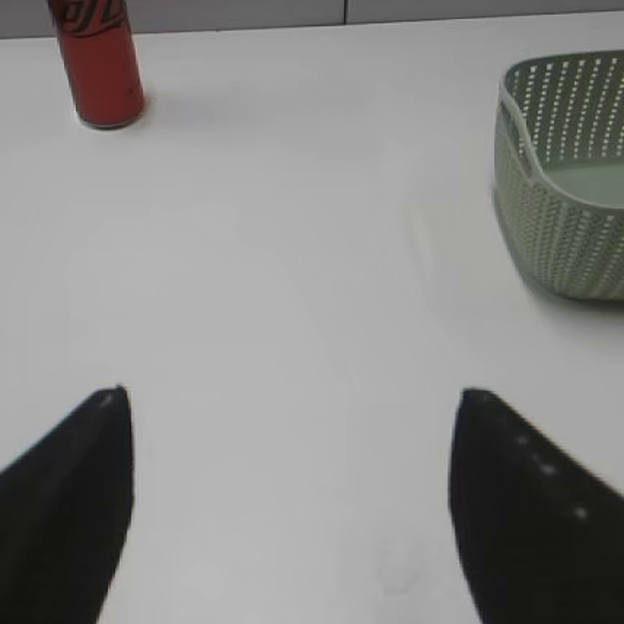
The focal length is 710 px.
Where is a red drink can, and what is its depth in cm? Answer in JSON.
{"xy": [92, 28], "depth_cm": 50.8}
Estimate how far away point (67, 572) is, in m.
0.090
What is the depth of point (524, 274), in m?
0.477
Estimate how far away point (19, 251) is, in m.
0.482
